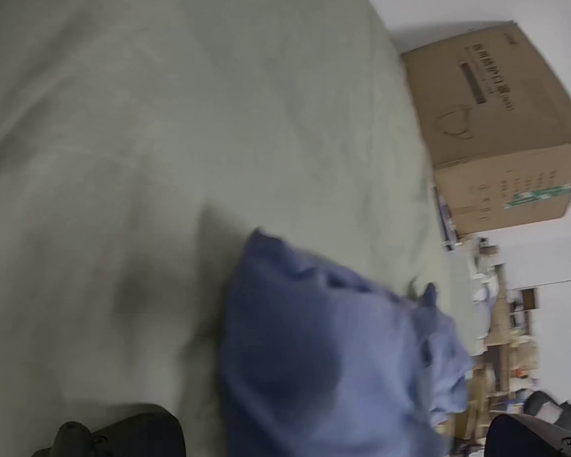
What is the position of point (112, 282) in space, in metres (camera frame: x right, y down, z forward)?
(-0.054, 0.014, 0.077)

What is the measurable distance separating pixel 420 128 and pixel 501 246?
2339mm

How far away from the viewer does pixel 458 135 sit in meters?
0.671

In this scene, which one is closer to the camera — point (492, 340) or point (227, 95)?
point (227, 95)

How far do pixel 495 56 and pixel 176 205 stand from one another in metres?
1.069

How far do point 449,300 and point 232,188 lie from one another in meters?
0.629

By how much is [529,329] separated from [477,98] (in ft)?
8.056

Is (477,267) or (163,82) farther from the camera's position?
(477,267)

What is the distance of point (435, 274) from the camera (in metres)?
0.469

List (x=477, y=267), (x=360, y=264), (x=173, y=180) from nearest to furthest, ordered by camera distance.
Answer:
(x=173, y=180), (x=360, y=264), (x=477, y=267)

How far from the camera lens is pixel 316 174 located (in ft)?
0.626

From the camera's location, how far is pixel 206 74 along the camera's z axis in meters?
0.131

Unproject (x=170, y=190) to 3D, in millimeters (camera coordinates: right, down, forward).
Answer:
(-44, -15, 103)

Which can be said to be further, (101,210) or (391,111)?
(391,111)

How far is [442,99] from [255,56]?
32.16 inches

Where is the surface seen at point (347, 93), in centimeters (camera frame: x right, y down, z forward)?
(6.1, -14.9, 28.5)

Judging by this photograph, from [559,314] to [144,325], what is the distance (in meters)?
3.120

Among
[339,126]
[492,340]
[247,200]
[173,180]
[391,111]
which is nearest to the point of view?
[173,180]

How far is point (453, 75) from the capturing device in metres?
0.744

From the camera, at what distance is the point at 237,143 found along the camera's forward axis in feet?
0.451

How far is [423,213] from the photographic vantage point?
18.36 inches

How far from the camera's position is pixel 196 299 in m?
0.099

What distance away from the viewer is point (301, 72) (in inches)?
8.28
